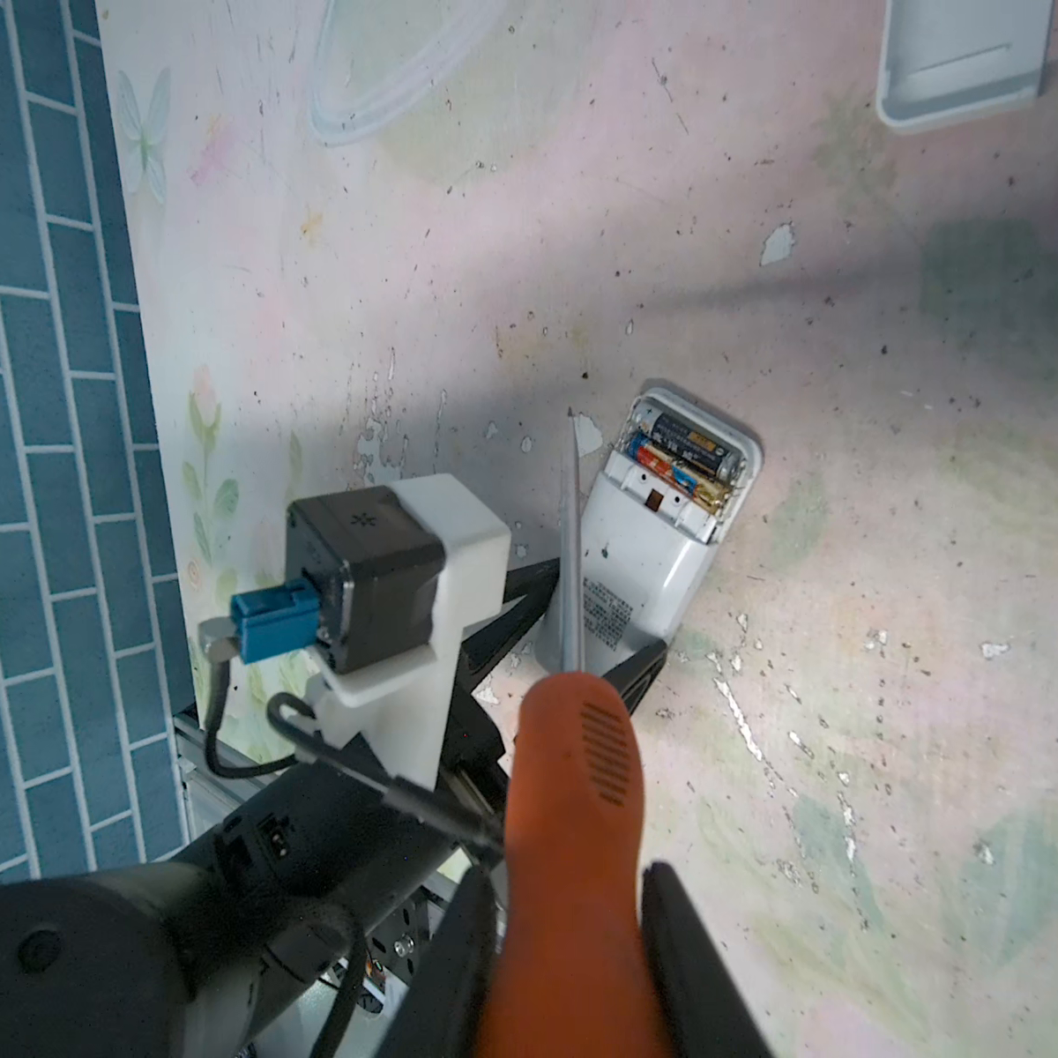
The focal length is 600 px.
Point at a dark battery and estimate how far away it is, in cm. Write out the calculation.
Pixel: (673, 435)
Edge pixels: (652, 423), (734, 471)
Apparent span = sqrt((734 - 652)^2 + (471 - 423)^2) = 95 px
Actual span: about 3.6 cm
Depth = focal length * actual span / apparent span = 600 * 3.6 / 95 = 22.7 cm
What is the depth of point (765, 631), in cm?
22.3
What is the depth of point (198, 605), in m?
0.557
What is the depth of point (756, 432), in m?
0.214
